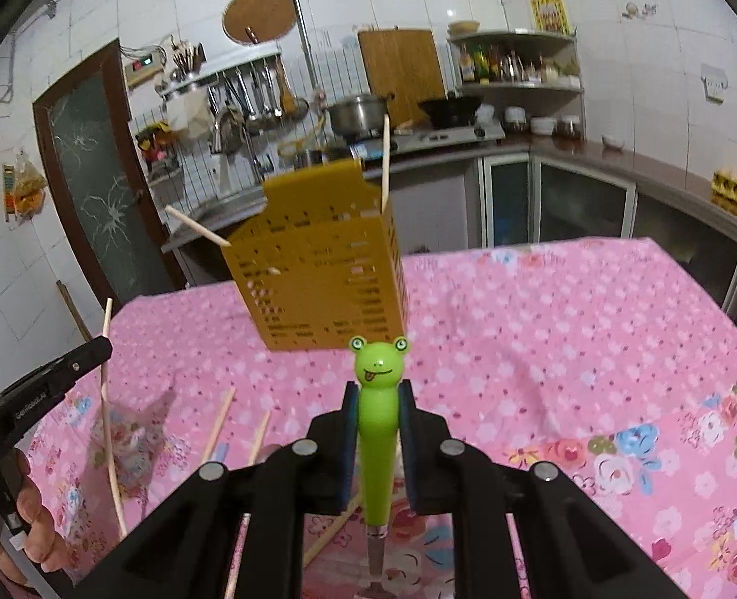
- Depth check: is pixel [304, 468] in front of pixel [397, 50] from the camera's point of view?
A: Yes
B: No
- A
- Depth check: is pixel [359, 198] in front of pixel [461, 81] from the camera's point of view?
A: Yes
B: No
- A
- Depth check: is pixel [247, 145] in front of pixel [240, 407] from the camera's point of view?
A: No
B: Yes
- A
